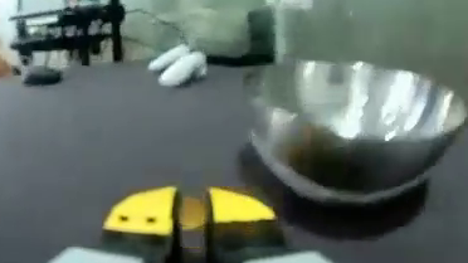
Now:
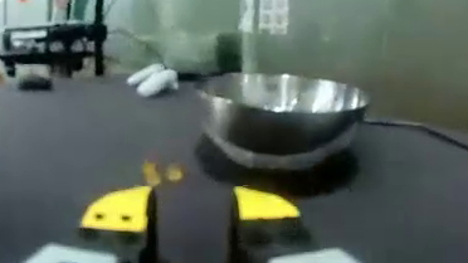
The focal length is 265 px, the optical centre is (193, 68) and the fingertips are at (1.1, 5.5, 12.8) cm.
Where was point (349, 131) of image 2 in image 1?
[442, 158]
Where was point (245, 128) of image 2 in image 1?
[314, 156]
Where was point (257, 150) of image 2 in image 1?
[327, 184]
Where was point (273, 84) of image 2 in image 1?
[337, 77]
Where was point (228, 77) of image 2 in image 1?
[285, 71]
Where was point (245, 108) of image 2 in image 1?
[314, 129]
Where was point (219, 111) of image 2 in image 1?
[277, 127]
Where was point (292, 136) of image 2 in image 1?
[376, 169]
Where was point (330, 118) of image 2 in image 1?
[422, 147]
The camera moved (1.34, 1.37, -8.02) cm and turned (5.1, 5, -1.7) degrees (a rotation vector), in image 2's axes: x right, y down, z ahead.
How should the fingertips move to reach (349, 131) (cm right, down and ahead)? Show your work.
In image 1: (442, 158)
Lens distortion: too large to triangulate
Depth by eye ~ 20.5 cm
Right of the camera ~ 14.0 cm
Down from the camera ~ 5.7 cm
From the fingertips = (right, down, depth) - fingertips = (14.0, 5.7, 20.5) - (1.1, 5.5, 12.8) = (12.9, 0.2, 7.7) cm
If I closed now, would that point be between the fingertips? no
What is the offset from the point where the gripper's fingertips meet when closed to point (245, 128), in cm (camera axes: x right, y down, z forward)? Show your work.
In image 1: (314, 156)
Lens distortion: too large to triangulate
Depth by eye ~ 21.8 cm
Right of the camera ~ 4.4 cm
Down from the camera ~ 5.2 cm
From the fingertips = (right, down, depth) - fingertips = (4.4, 5.2, 21.8) - (1.1, 5.5, 12.8) = (3.3, -0.3, 9.0) cm
If I closed now, would that point be between the fingertips? no
